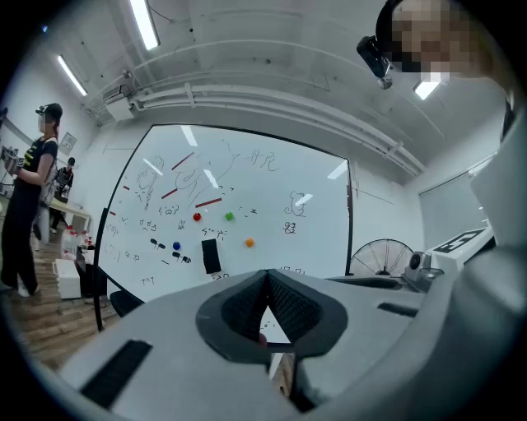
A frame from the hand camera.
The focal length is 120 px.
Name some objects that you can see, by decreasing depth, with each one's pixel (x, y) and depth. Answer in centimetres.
- whiteboard: [191, 206], 44.6 cm
- black whiteboard eraser: [211, 256], 38.0 cm

